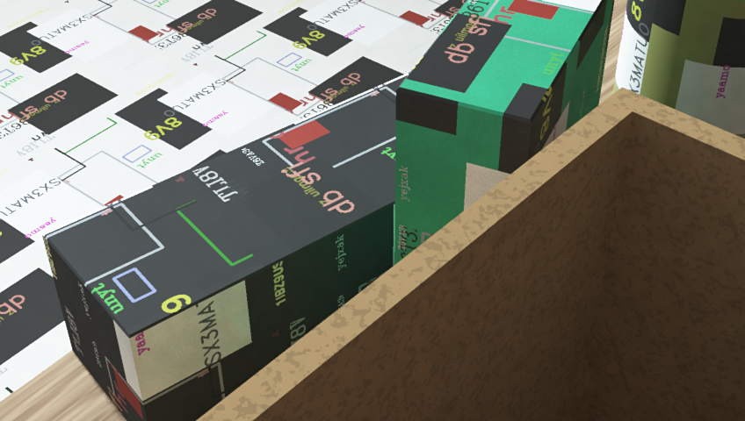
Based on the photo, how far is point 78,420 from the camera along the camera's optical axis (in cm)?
44.8

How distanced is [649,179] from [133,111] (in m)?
1.74

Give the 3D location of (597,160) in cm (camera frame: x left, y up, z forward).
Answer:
(-6.4, 1.4, 31.3)

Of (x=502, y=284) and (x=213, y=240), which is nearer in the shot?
(x=502, y=284)

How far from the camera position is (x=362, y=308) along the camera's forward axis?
0.842ft

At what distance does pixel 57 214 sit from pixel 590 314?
59.41 inches

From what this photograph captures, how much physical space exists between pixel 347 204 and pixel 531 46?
130 millimetres

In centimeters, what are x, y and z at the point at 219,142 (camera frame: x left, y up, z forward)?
(26.3, 11.7, 190.5)

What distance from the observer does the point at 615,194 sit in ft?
1.10

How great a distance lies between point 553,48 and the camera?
339 mm

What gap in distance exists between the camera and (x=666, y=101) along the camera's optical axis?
0.45 meters

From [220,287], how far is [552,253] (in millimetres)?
142

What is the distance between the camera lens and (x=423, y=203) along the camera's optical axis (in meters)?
0.35

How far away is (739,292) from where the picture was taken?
323 millimetres

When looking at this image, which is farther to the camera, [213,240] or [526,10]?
[213,240]

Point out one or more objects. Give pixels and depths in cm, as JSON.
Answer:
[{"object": "box", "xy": [229, 260], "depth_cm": 42.0}]

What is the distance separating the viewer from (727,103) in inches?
17.42
